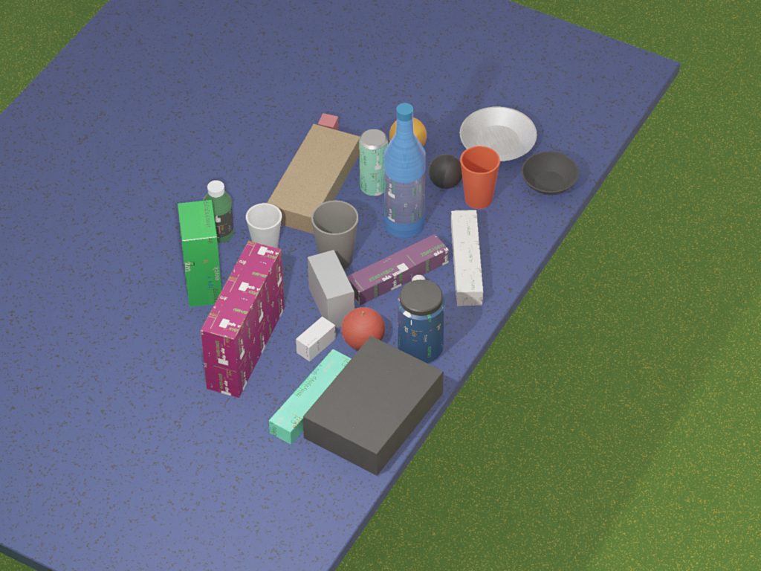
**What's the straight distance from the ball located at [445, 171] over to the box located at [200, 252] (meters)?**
0.53 meters

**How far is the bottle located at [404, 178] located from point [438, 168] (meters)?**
0.17 meters

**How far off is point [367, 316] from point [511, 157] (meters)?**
0.53 meters

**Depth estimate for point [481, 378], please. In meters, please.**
5.13 meters

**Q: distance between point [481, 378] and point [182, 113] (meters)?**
1.03 meters

